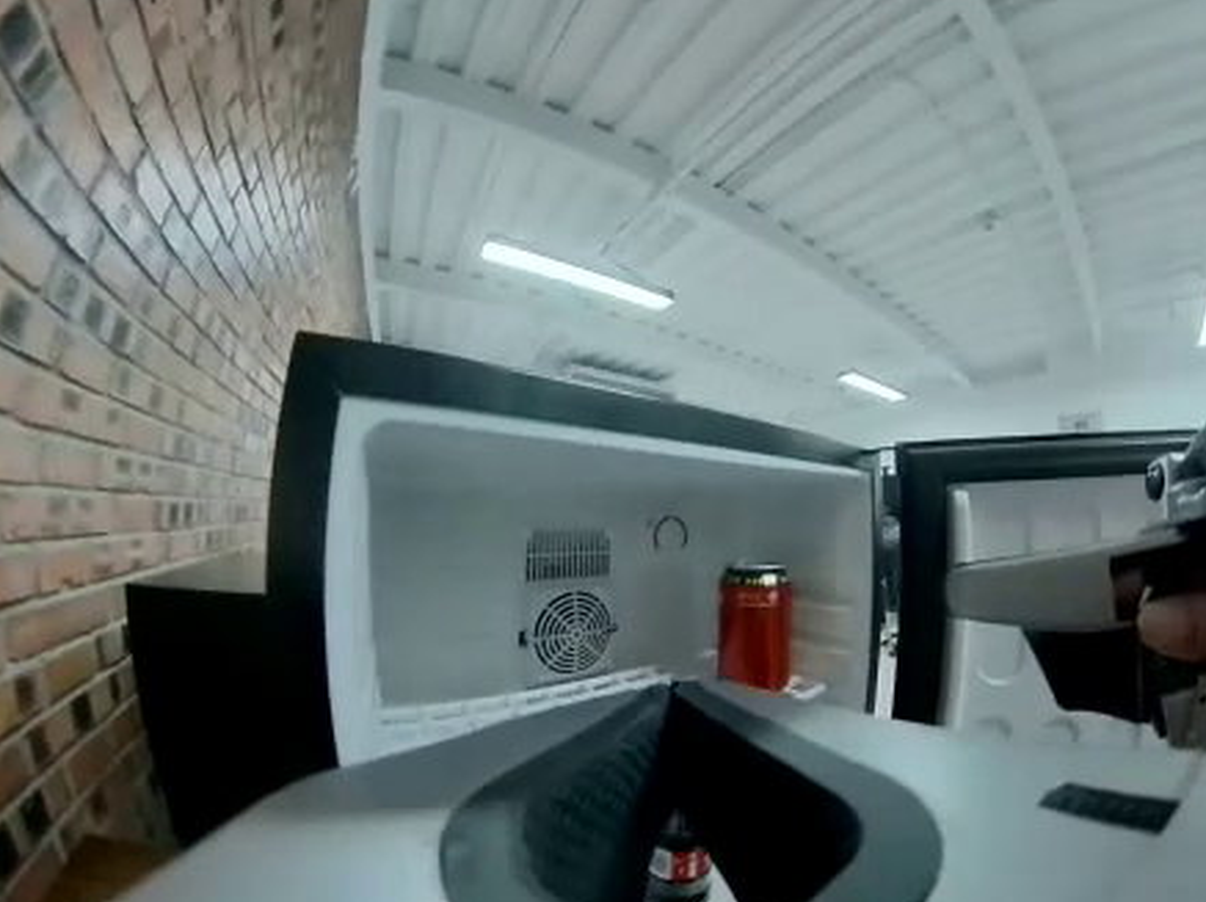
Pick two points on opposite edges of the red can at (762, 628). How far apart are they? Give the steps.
Real span ~ 6.1 cm
Edge pixels: (718, 628), (790, 628)
Apparent span = 790 - 718 = 72 px
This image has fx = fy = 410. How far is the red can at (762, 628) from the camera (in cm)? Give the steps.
Depth = focal length * real span / apparent span = 410 * 6.1 / 72 = 34.7 cm
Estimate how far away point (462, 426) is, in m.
0.154
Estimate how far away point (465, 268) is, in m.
2.464
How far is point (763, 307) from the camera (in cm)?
289.9
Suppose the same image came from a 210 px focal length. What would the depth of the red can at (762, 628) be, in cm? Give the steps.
Depth = focal length * real span / apparent span = 210 * 6.1 / 72 = 17.8 cm
